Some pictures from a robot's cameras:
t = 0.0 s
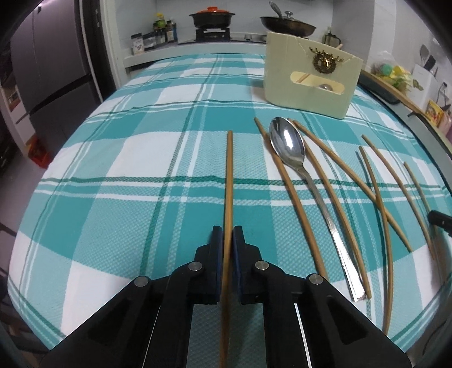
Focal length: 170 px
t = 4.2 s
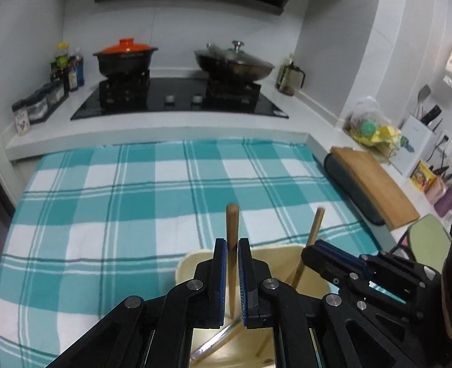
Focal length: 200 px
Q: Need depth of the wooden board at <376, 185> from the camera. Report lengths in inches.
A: 17 inches
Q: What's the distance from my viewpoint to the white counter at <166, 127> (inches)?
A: 20 inches
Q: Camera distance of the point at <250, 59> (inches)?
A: 25 inches
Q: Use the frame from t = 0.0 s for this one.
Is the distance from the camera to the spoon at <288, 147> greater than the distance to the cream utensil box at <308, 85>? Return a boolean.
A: False
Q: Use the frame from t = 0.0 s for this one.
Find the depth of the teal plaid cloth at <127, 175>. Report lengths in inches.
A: 6 inches
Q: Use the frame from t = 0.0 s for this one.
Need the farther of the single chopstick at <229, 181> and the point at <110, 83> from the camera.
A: The point at <110, 83>
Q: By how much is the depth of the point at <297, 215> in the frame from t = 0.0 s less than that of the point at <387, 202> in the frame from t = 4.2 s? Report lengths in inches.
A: 10 inches
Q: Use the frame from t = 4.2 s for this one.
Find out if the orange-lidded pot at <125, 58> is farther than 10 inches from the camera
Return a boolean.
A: True
